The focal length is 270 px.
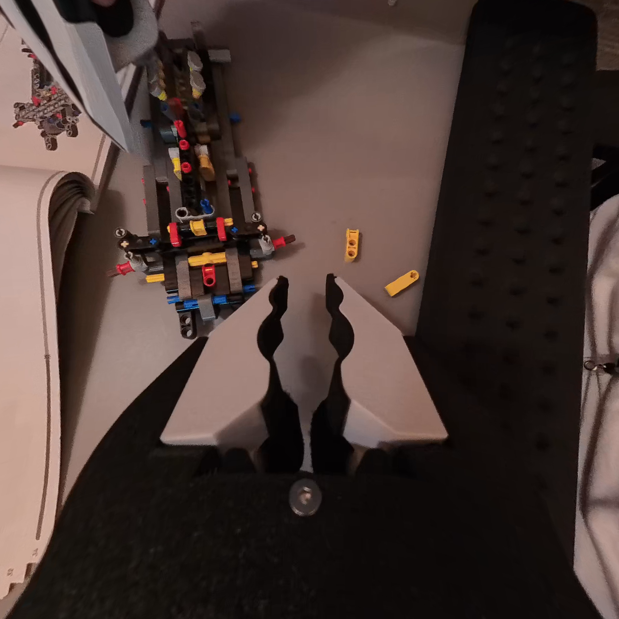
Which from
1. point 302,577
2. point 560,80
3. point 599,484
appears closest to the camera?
point 302,577

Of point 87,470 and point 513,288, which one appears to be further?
point 513,288

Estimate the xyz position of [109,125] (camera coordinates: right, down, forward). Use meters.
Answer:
(-0.121, -0.111, 0.163)

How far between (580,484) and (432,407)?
17.9 cm

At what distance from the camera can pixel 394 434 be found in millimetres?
64

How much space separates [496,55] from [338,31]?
12.9 centimetres

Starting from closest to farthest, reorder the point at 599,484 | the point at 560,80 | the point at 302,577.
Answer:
the point at 302,577
the point at 599,484
the point at 560,80

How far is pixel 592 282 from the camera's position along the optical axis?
18.2 cm

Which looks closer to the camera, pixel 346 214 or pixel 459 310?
pixel 459 310

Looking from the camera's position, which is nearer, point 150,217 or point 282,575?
point 282,575

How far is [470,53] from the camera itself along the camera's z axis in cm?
21.5

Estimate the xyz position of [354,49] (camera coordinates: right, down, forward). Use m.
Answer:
(0.038, -0.220, 0.227)

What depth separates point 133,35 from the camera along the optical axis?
15.1 centimetres

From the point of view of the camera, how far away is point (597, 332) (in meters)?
0.173

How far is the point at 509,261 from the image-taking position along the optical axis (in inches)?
6.74

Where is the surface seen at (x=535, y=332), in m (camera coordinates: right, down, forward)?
(0.138, 0.014, 0.162)

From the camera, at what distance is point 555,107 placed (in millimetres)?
196

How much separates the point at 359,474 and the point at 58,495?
0.198 meters

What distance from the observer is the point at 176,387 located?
0.076m

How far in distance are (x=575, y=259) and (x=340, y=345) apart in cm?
17.9

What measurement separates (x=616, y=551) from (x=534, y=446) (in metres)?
0.073

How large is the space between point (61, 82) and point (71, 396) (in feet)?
0.602

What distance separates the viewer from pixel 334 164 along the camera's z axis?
0.205m
